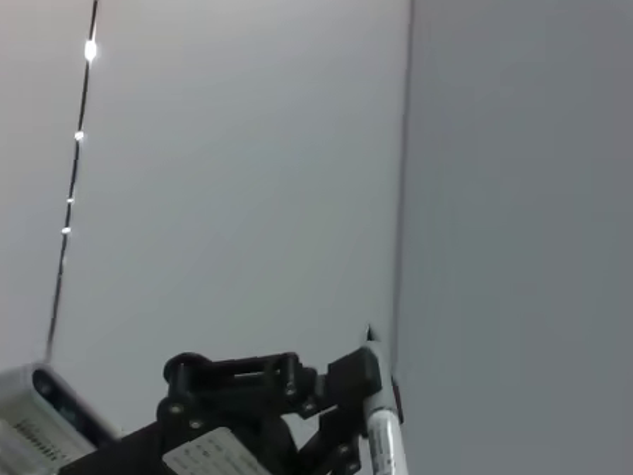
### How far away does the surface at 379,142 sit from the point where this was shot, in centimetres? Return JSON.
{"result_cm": 94.9}

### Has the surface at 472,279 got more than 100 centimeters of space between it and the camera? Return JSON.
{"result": false}

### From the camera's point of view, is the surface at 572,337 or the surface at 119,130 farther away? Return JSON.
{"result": "surface at 119,130"}

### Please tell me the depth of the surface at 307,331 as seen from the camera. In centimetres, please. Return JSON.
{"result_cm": 87.1}

